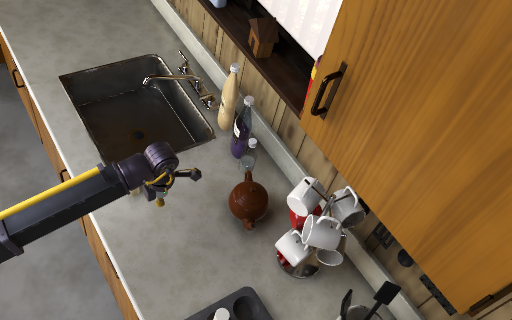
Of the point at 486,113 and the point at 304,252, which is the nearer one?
the point at 486,113

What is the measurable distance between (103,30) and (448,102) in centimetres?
162.1

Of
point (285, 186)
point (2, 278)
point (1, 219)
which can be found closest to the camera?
point (1, 219)

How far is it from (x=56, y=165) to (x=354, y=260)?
1477mm

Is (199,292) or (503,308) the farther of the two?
(199,292)

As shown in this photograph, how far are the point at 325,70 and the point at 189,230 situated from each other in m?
0.790

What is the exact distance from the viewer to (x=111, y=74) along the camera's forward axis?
1.765m

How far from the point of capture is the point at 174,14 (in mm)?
1870

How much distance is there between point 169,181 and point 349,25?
23.66 inches

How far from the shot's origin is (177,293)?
124.2cm

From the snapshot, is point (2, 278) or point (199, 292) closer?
point (199, 292)

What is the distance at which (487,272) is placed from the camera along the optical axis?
60.1 centimetres

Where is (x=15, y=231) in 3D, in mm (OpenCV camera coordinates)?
(-495, 147, 934)

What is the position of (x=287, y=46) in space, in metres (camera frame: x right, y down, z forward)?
(0.100, -0.361, 1.445)

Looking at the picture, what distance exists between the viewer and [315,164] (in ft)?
4.661

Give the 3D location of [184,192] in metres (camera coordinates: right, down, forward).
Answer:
(-0.228, 0.103, 1.447)

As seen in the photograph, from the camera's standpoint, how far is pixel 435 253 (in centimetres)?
66.9

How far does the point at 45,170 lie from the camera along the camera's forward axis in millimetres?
2442

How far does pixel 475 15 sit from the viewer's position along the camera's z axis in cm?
49.6

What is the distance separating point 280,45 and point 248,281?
0.732m

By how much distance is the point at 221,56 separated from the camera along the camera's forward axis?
5.565ft

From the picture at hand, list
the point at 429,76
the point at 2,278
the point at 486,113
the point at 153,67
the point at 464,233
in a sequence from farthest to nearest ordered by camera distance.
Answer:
the point at 2,278 → the point at 153,67 → the point at 464,233 → the point at 429,76 → the point at 486,113

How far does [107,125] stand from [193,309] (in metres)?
0.857
